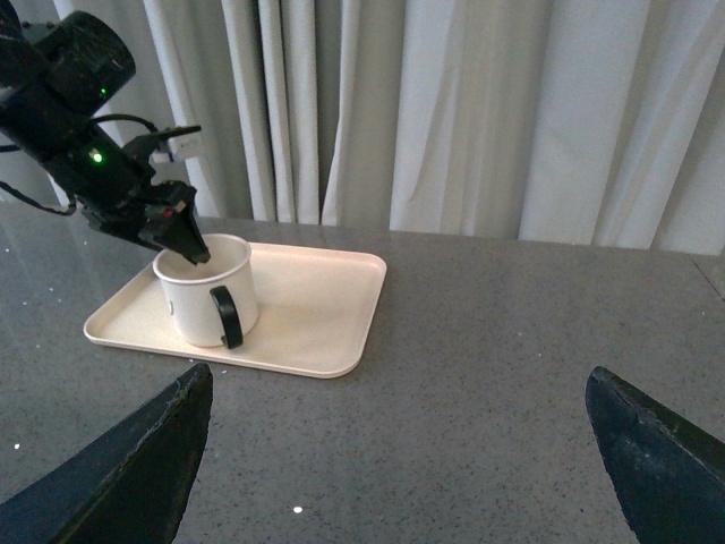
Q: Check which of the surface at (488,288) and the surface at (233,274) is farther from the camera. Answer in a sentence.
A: Of the surface at (488,288) and the surface at (233,274), the more distant from the viewpoint is the surface at (488,288).
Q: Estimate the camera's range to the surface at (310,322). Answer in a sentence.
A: In this image, the depth of the surface at (310,322) is roughly 504 mm.
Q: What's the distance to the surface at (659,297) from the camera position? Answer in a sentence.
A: In this image, the depth of the surface at (659,297) is roughly 538 mm.
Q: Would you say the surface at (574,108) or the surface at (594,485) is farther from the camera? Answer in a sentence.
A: Measured from the camera, the farther of the surface at (574,108) and the surface at (594,485) is the surface at (574,108).
